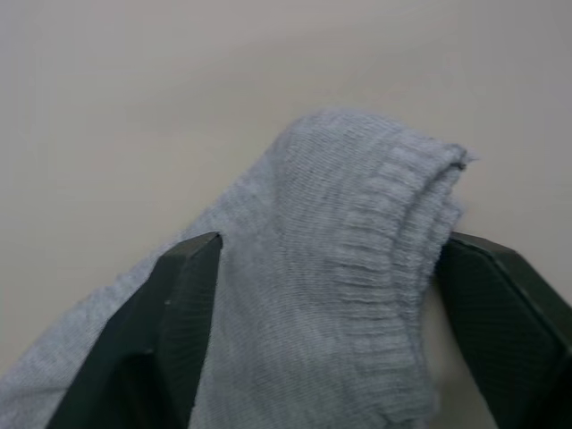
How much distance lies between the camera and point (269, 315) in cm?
9.3

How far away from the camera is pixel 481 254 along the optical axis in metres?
0.072

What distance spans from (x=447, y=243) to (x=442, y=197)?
1.2 centimetres

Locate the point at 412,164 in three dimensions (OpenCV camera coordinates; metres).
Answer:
(0.028, -0.011, 0.078)

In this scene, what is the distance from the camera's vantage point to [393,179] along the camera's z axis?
7.8 cm

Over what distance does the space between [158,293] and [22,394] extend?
0.085m

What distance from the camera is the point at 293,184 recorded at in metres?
0.094

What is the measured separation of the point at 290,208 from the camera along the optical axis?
0.094m

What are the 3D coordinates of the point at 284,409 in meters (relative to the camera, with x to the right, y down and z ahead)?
(0.000, 0.049, 0.088)

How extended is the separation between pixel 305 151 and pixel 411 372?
58 millimetres

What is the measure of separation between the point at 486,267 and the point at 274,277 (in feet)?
0.165

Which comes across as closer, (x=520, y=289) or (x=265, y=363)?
(x=520, y=289)

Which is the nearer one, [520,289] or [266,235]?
[520,289]

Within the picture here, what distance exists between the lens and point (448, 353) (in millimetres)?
88

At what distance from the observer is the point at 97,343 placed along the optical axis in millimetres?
60

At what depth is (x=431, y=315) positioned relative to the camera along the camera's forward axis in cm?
8.7

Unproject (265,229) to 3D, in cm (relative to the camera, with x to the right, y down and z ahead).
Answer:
(-0.5, 0.5, 10.1)

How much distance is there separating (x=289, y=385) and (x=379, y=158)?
5.9cm

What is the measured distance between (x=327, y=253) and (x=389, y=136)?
32mm

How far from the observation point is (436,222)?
0.262ft
